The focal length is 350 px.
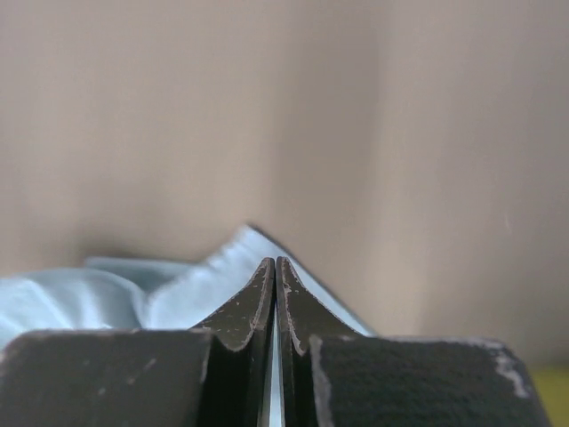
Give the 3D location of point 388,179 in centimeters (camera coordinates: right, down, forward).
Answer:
(8.5, -3.1, 28.6)

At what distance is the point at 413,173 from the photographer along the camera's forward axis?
279mm

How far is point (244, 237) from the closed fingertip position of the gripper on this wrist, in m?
0.187

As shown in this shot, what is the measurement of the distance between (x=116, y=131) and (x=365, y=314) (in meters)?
0.320

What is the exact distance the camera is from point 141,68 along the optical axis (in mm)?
357

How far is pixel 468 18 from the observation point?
0.255m

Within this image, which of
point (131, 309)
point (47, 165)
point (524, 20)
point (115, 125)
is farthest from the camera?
point (47, 165)

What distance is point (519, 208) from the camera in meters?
0.257

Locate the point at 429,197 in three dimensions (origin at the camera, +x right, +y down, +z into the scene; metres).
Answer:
(0.116, -0.015, 0.277)

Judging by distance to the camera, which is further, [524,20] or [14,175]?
[14,175]

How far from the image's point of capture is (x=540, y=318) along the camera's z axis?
10.28 inches

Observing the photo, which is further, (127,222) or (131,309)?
(127,222)

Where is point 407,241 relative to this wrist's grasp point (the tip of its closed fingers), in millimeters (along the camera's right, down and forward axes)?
(105, 1, 138)

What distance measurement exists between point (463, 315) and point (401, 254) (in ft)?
0.224

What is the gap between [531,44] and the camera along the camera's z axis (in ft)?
0.800

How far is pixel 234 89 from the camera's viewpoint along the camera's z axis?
0.324 metres

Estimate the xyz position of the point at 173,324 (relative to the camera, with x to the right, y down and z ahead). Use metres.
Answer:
(-0.099, 0.096, 0.310)

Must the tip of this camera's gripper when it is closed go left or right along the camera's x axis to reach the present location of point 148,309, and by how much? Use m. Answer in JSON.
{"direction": "left", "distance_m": 0.122}

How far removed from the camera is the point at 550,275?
0.255 meters

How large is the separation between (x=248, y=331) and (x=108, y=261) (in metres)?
0.372

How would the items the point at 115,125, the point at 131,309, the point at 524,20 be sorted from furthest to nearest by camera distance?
the point at 115,125, the point at 131,309, the point at 524,20

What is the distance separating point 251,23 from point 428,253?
0.253 metres

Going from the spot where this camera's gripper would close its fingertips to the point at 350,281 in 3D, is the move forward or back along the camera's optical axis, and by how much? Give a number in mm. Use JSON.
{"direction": "forward", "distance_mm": 158}

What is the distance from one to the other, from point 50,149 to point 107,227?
123 mm

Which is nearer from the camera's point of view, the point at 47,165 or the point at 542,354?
the point at 542,354

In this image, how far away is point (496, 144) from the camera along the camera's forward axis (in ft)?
0.845

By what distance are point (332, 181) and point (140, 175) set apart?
0.210m
